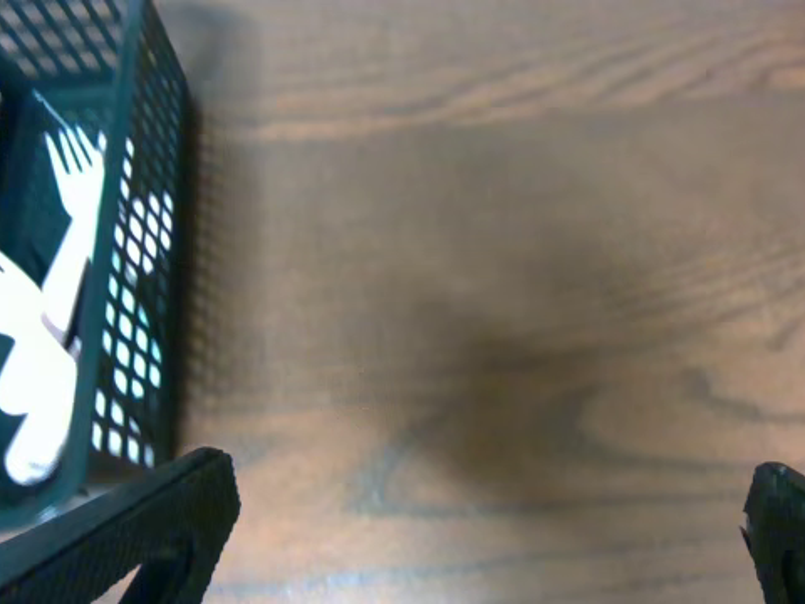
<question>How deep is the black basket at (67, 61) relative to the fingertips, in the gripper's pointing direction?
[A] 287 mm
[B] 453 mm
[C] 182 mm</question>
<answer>A</answer>
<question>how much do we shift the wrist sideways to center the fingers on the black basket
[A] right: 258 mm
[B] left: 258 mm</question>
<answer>B</answer>
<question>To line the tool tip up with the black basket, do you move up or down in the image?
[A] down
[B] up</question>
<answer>B</answer>
